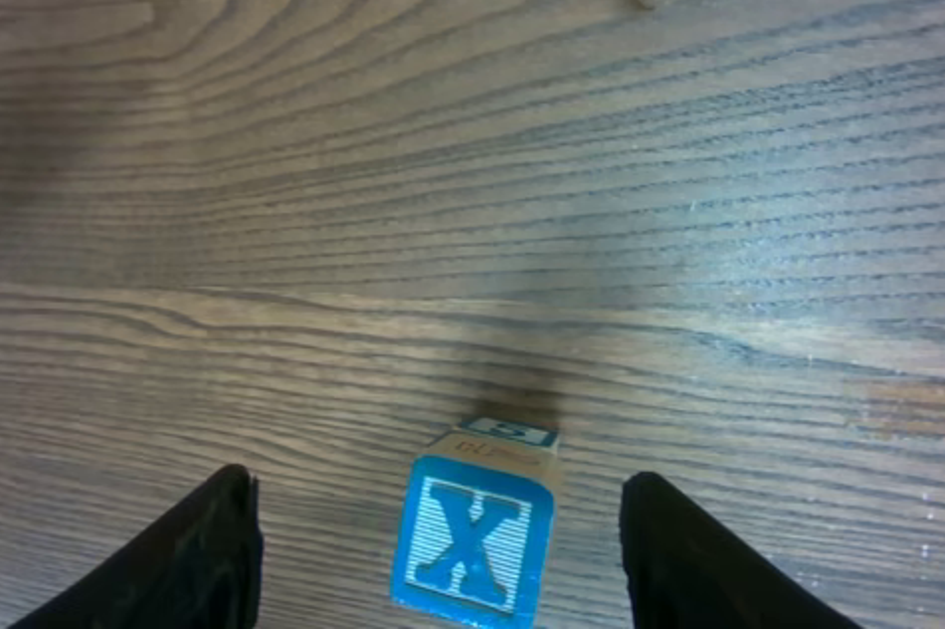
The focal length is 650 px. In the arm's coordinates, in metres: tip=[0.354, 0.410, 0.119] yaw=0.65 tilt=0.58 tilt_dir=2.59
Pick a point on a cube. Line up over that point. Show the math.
Cube: at (486, 476)
Going straight down, the gripper lands at: (495, 460)
Gap right in the image ≈ -0.002 m
Gap up in the image ≈ -0.002 m
Image right, in the arm's axes = (cos(yaw), sin(yaw)) = (cos(0.65), sin(0.65)) = (0.796, 0.605)
Image up, in the arm's axes = (-sin(yaw), cos(yaw)) = (-0.605, 0.796)
Move = gap right × image right + gap up × image up = -0.002 × (0.796, 0.605) + (-0.002) × (-0.605, 0.796) = (0.000, -0.003) m
Goal = tip + move = (0.354, 0.410) + (0.000, -0.003) = (0.354, 0.407) m
Distance to move = √(0.000² + (-0.003)²) = 0.003 m
Lined up already (within 0.02 m)? 0.003 < 0.02, so yes
